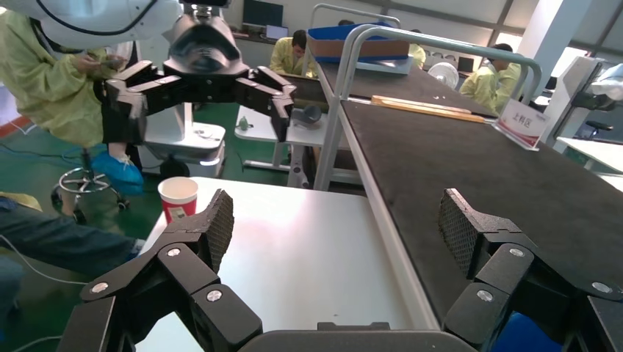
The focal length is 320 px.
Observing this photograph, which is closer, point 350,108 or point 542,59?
point 350,108

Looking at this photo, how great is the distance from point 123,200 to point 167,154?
0.375m

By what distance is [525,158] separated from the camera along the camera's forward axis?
85.5cm

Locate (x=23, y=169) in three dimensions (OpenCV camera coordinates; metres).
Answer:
(-1.798, -0.066, 1.969)

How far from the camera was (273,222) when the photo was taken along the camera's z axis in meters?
0.806

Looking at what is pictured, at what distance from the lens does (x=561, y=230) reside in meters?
0.571

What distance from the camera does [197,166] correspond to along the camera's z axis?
2.068 m

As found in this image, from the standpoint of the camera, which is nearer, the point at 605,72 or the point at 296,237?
the point at 296,237

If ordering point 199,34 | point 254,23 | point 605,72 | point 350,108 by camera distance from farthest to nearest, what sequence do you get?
point 254,23, point 605,72, point 350,108, point 199,34

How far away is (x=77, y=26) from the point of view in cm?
45.9

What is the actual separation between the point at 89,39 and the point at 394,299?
2.299 feet

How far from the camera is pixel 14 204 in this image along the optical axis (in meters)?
1.095

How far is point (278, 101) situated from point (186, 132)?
1986 millimetres

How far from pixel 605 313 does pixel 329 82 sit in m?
1.196

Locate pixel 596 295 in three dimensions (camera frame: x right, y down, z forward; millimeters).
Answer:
(74, 30, 83)

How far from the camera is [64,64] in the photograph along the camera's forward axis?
1263mm

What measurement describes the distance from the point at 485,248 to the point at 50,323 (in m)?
1.674

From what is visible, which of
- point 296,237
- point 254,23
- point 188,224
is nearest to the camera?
point 188,224

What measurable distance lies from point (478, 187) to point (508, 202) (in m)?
0.063

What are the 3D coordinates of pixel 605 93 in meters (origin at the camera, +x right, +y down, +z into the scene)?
(2.408, -0.712, 2.618)

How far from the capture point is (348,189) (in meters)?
1.209

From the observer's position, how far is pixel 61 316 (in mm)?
1283

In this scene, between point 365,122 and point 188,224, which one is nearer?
point 188,224
